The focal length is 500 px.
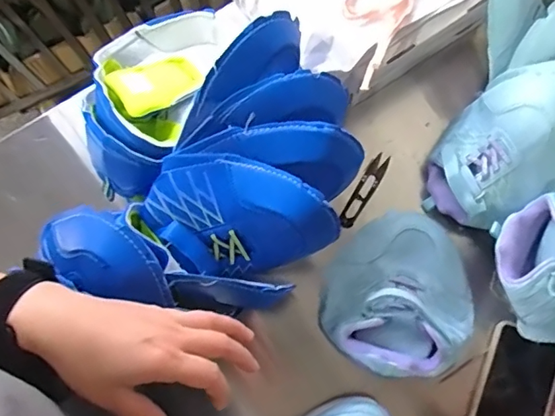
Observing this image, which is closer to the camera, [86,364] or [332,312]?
[86,364]

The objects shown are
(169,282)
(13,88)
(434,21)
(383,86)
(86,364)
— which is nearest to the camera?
(86,364)

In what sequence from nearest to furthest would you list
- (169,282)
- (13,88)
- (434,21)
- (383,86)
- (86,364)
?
1. (86,364)
2. (169,282)
3. (434,21)
4. (383,86)
5. (13,88)

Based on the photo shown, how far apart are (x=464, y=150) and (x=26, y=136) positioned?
535mm

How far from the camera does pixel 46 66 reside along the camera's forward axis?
126.0 centimetres

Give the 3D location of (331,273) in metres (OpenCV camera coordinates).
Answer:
(0.063, 0.076, 0.578)

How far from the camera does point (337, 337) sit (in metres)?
0.52

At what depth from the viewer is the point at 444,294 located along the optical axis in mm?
557

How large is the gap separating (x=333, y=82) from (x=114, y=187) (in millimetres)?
272

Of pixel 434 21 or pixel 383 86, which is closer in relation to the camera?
pixel 434 21

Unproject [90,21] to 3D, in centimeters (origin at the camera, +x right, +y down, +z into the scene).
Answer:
(-45.1, -45.0, 121.4)

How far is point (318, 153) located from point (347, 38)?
15.2 cm

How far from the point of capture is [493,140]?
20.90 inches

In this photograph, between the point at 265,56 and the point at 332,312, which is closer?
the point at 265,56

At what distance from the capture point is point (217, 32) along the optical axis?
606 mm

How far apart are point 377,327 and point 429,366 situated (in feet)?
0.21

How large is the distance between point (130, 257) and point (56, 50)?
100.7 centimetres

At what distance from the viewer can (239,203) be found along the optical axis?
0.46m

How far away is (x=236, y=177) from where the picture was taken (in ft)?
1.52

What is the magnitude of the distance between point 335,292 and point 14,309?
336 millimetres

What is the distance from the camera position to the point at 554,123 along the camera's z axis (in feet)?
1.56

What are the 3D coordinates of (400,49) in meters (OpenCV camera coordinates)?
(0.137, -0.176, 0.548)

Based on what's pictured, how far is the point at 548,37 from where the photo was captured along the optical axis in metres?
0.51
